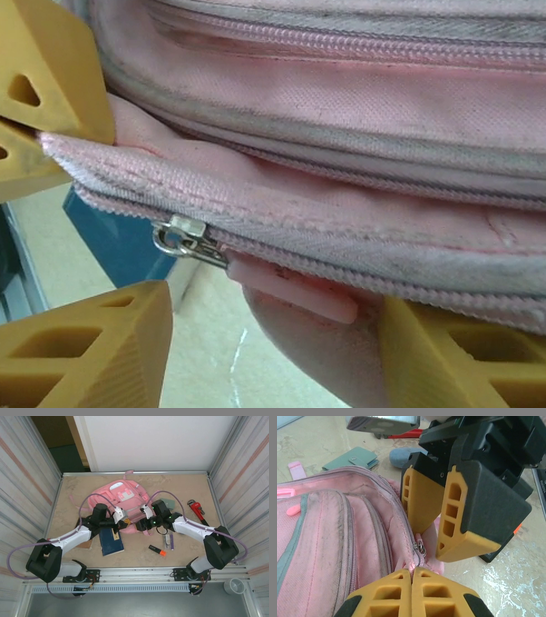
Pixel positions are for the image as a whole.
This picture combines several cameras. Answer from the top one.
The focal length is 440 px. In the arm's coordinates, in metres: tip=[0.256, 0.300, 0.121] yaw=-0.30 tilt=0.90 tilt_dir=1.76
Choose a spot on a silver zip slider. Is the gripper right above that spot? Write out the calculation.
Silver zip slider: at (186, 241)
Going straight down, the gripper lands at: (276, 301)
Gap right in the image ~ -0.008 m
Gap up in the image ~ 0.011 m
Image right, in the arm's axes = (cos(yaw), sin(yaw)) = (cos(-0.30), sin(-0.30)) = (0.955, -0.296)
Image up, in the arm's axes = (-sin(yaw), cos(yaw)) = (0.296, 0.955)
Move = gap right * image right + gap up * image up = -0.008 * (0.955, -0.296) + 0.011 * (0.296, 0.955) = (-0.004, 0.013) m
New position = tip + move = (0.256, 0.300) + (-0.004, 0.013) = (0.252, 0.313) m
Distance to move = sqrt((-0.004)**2 + 0.013**2) = 0.014 m
Lined up (within 0.02 m)? 0.014 < 0.02, so yes
